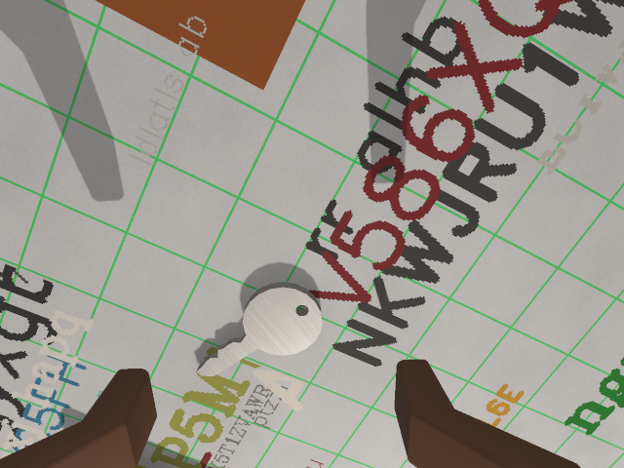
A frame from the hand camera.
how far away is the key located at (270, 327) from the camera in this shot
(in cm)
~14.4 centimetres.
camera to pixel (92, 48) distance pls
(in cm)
~11.6 centimetres.
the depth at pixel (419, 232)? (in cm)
~13.8 centimetres.
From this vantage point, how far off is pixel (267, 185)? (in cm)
~13.0 centimetres.
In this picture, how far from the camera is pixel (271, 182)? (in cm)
~13.0 centimetres.
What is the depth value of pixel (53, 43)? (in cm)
~11.5 centimetres.
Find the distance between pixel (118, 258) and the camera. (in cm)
~13.7 centimetres.
